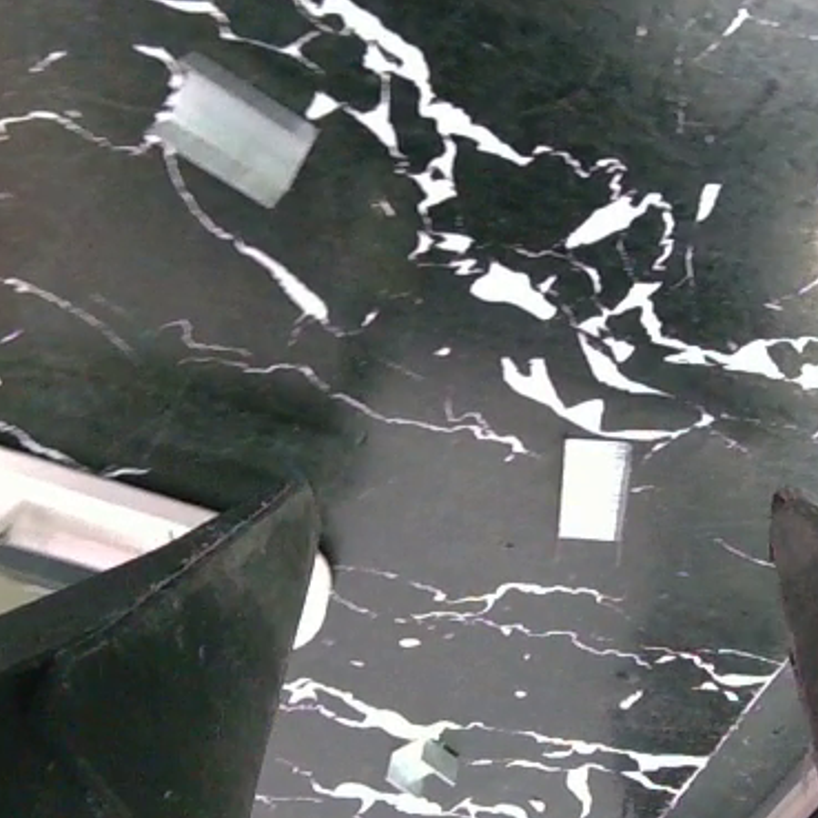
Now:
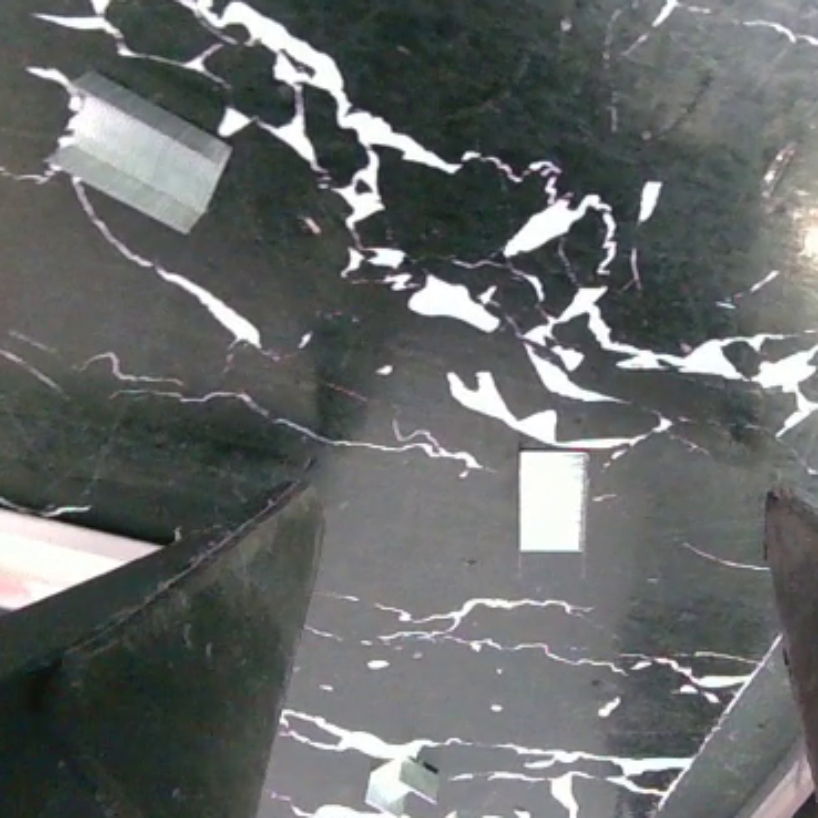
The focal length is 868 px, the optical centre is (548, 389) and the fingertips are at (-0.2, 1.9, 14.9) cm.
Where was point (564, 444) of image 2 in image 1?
[608, 434]
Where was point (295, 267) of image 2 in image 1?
[367, 247]
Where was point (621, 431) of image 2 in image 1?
[664, 424]
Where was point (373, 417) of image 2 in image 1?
[427, 397]
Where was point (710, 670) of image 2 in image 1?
[732, 668]
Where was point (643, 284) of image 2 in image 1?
[696, 282]
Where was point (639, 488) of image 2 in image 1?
[677, 482]
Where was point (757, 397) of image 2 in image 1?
[796, 398]
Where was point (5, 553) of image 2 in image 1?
[65, 508]
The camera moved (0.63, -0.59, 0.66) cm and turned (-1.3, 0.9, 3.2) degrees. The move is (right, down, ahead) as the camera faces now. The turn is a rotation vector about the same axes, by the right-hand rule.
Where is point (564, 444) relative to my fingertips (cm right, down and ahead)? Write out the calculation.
In image 1: (608, 434)
Lens distortion: small
Corrected for the turn = (608, 434) rotated by (1.3, -0.9, -3.2) degrees = (596, 411)
Disparity in y = 411 - 444 = -33 px
Pixels from centre = 411 - 389 = 22 px
Depth = (focal length * move down - pixels from centre * move ahead) / disparity = (868 * (-0.59) - 22 * 0.66) / (-33) = (-512.12 - 14.52) / (-33) = -526.64 / (-33) = 16.0 cm
Right of the camera = (x - centre x) * depth / focal length = (564 - 548) * 16.0 / 868 = 0.3 cm
Down from the camera = (y - centre y) * depth / focal length = (444 - 389) * 16.0 / 868 = 1.0 cm
Offset = (right, down, depth) - fingertips = (0.3, 1.0, 16.0) - (-0.2, 1.9, 14.9) = (0.5, -0.9, 1.1) cm
Between the fingers? maybe
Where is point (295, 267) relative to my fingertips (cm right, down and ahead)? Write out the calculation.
In image 1: (367, 247)
Lens distortion: small
Corrected for the turn = (367, 247) rotated by (1.3, -0.9, -3.2) degrees = (344, 237)
Disparity in x = 344 - 295 = 49 px
Pixels from centre = 344 - 548 = -204 px
Depth = (focal length * move right - pixels from centre * move ahead) / disparity = (868 * 0.63 - (-204) * 0.66) / 49 = (546.84 - (-134.64)) / 49 = 681.48 / 49 = 13.9 cm
Right of the camera = (x - centre x) * depth / focal length = (295 - 548) * 13.9 / 868 = -4.1 cm
Down from the camera = (y - centre y) * depth / focal length = (267 - 389) * 13.9 / 868 = -2.0 cm
Offset = (right, down, depth) - fingertips = (-4.1, -2.0, 13.9) - (-0.2, 1.9, 14.9) = (-3.9, -3.9, -1.0) cm
Between the fingers? no
